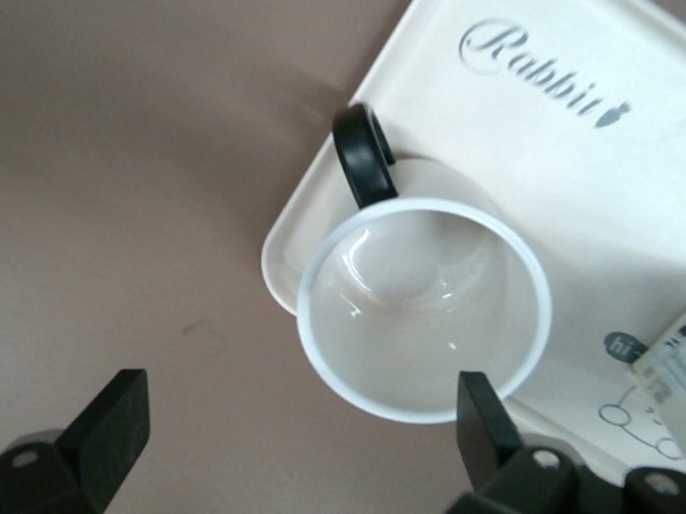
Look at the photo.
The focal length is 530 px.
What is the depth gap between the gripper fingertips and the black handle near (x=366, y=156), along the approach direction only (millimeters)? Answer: 35
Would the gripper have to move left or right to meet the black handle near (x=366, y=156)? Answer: right
